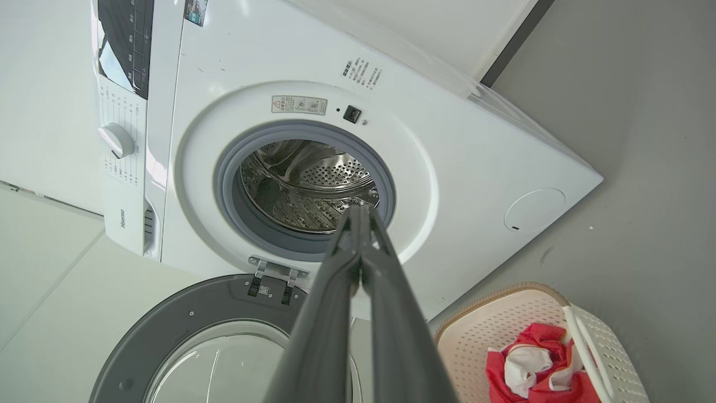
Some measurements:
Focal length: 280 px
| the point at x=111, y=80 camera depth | 39.1 cm |
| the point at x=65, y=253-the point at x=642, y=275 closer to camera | the point at x=642, y=275 |
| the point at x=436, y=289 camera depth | 69.0 cm |
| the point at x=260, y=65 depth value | 36.4 cm |
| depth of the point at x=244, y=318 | 56.9 cm |
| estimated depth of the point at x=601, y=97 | 57.5 cm |
